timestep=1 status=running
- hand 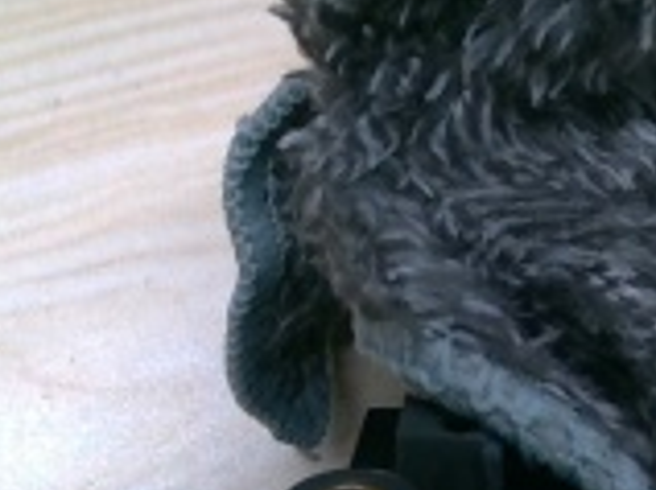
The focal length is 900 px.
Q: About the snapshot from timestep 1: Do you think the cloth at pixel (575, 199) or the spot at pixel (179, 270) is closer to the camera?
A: The cloth at pixel (575, 199), by the look of it.
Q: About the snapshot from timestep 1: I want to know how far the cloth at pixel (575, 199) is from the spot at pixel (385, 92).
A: Looks like 2.0 centimeters.
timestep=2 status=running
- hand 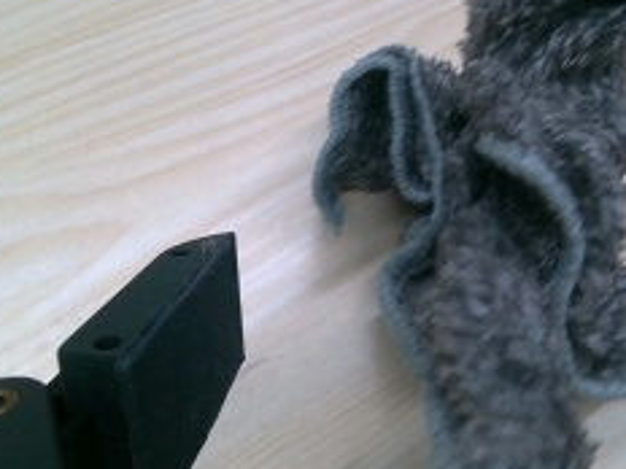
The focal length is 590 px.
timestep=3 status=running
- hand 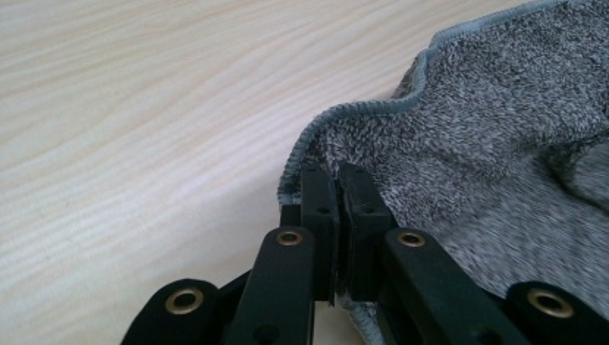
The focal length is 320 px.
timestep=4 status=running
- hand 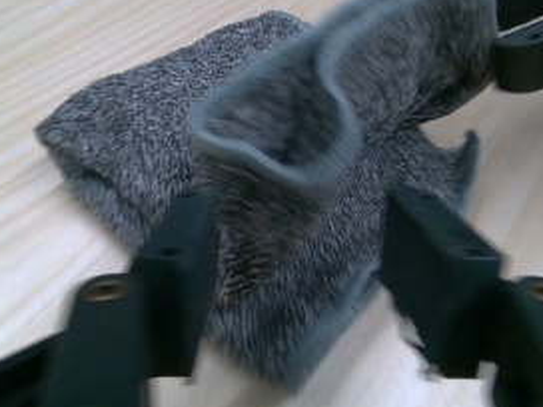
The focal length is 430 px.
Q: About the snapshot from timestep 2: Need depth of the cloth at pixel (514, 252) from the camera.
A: Approximately 13.8 centimeters.
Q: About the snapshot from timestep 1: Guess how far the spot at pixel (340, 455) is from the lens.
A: Close to 10.9 centimeters.
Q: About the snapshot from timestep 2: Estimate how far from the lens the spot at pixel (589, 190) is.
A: Estimated at 13.5 centimeters.
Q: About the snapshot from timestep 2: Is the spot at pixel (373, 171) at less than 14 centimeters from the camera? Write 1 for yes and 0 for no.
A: 0
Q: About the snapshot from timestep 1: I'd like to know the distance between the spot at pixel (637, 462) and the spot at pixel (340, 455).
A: That's roughly 4.4 centimeters.
